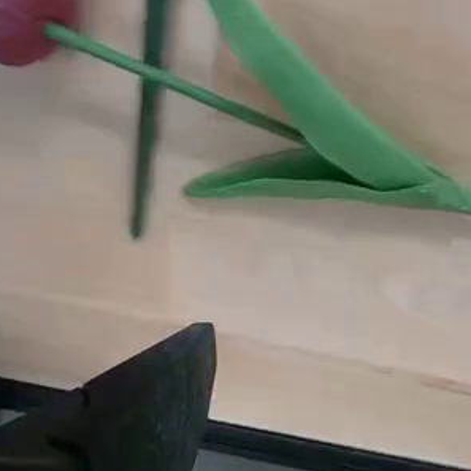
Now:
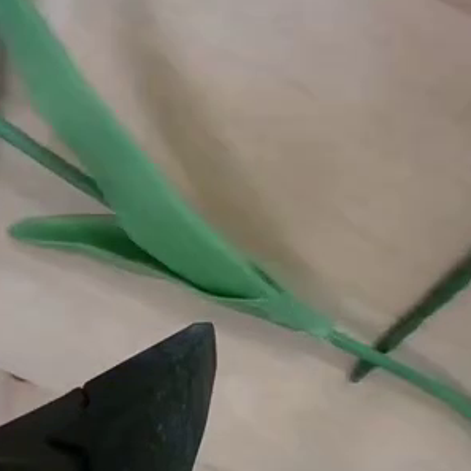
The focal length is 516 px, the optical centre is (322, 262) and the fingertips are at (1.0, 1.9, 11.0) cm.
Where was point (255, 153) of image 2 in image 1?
[382, 63]
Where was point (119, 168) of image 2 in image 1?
[306, 88]
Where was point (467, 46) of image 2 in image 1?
out of view
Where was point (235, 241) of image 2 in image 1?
[398, 138]
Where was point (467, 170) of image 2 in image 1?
out of view
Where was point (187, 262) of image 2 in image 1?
[368, 165]
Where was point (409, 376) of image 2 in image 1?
out of view
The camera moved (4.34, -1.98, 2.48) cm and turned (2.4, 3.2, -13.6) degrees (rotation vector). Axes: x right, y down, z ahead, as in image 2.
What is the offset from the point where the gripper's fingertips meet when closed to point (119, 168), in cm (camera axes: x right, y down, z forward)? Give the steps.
In image 1: (306, 88)
Lens distortion: small
Without the rotation = (306, 88) rotated by (-2.4, -3.2, 13.6) degrees = (316, 109)
Parallax in x = 316 − 119 = 197 px
Pixels from centre = 316 − 322 = -6 px
Depth = (focal length × move right − pixels from centre × move ahead) / parallax = (516 × 4.34 − (-6) × 2.48) / 197 = (2239.44 − (-14.88)) / 197 = 2254.32 / 197 = 11.4 cm
Right of the camera = (x − centre x) × depth / focal length = (119 − 322) × 11.4 / 516 = -4.5 cm
Down from the camera = (y − centre y) × depth / focal length = (168 − 262) × 11.4 / 516 = -2.1 cm
From the fingertips = (right, down, depth) − fingertips = (-4.5, -2.1, 11.4) − (1.0, 1.9, 11.0) = (-5.5, -4.0, 0.4) cm
Would the fingertips close on that exact spot? no
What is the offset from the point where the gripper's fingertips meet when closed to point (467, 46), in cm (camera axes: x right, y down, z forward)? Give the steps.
In image 1: out of view, so can't triangulate
Estimated depth ≈ 11.3 cm
Right of the camera = (x − centre x) × depth / focal length = (467 − 322) × 11.3 / 516 = 3.2 cm
Down from the camera = (y − centre y) × depth / focal length = (46 − 262) × 11.3 / 516 = -4.7 cm
From the fingertips = (right, down, depth) − fingertips = (3.2, -4.7, 11.3) − (1.0, 1.9, 11.0) = (2.2, -6.6, 0.3) cm
Would the fingertips close on that exact spot? no
